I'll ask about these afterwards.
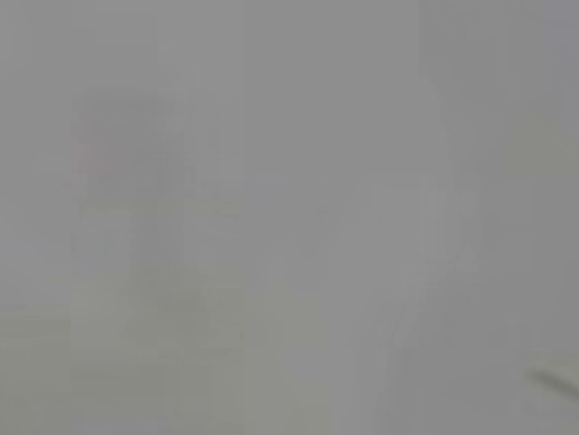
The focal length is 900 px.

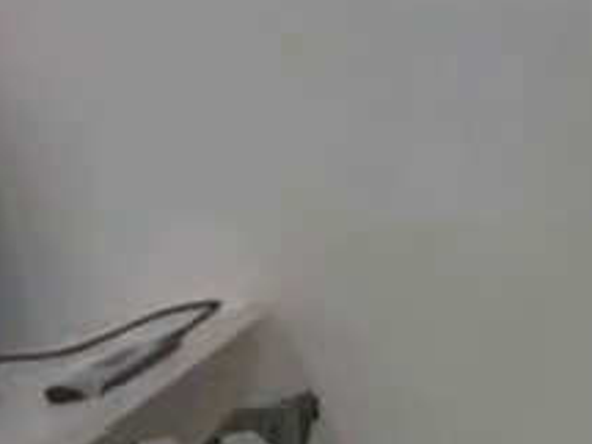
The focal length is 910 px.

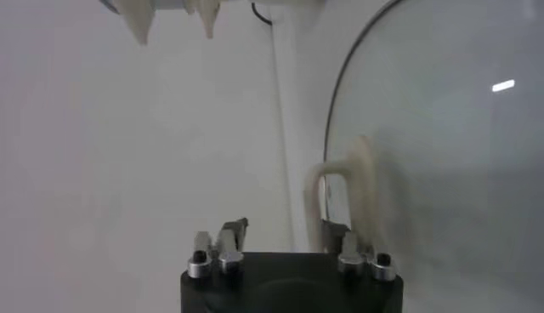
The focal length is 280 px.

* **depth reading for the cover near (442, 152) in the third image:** 16.1 centimetres
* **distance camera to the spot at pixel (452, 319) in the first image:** 70.7 centimetres
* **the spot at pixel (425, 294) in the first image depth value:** 70.3 centimetres
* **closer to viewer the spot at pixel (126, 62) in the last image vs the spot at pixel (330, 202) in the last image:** The spot at pixel (330, 202) in the last image
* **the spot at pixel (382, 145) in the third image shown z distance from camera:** 22.1 centimetres
